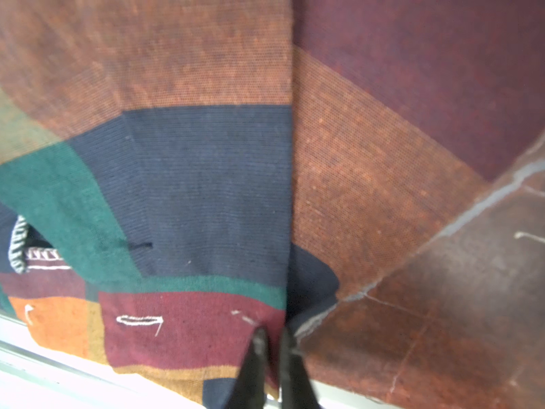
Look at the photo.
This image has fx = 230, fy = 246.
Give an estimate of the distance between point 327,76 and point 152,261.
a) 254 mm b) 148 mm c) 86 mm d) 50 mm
c) 86 mm
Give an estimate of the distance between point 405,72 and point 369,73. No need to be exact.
9 mm
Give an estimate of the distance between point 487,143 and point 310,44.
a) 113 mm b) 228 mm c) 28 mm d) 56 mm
d) 56 mm
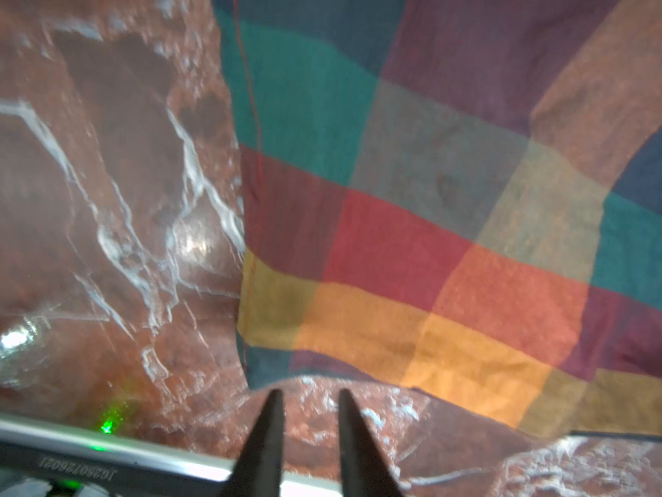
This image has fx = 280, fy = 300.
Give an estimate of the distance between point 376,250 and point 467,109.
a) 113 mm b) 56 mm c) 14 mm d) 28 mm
b) 56 mm
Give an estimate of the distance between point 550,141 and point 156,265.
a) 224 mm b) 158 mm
b) 158 mm
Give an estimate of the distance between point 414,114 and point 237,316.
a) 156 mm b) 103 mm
b) 103 mm
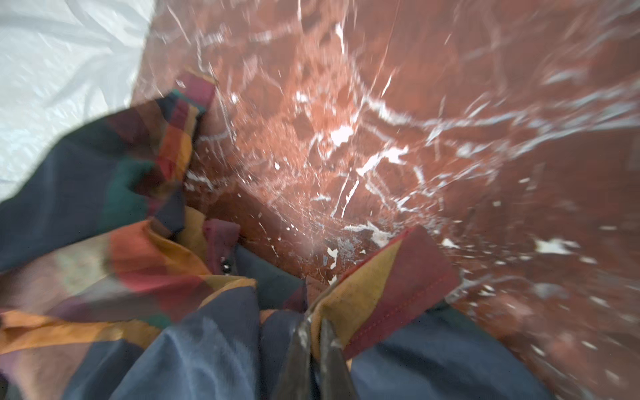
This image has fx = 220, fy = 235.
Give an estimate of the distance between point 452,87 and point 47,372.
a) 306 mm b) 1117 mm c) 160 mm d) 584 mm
a) 306 mm
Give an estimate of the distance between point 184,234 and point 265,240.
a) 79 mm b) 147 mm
a) 79 mm
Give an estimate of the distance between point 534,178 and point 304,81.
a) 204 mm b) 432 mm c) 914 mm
a) 204 mm
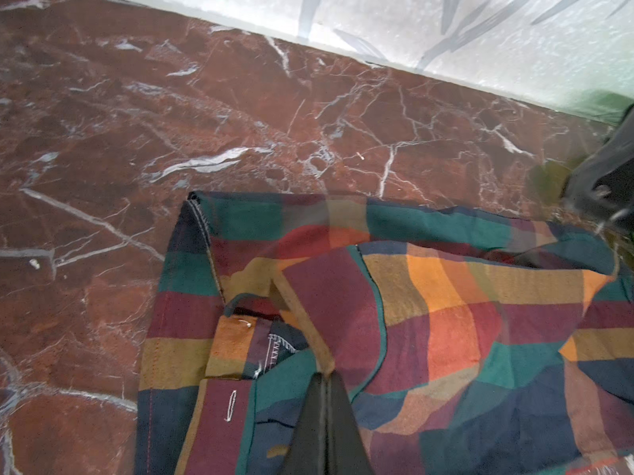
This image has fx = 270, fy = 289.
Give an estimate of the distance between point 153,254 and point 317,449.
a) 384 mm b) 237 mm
b) 237 mm
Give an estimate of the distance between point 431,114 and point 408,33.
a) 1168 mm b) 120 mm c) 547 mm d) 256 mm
b) 120 mm
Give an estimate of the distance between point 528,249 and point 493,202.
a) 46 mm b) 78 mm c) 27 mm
b) 78 mm
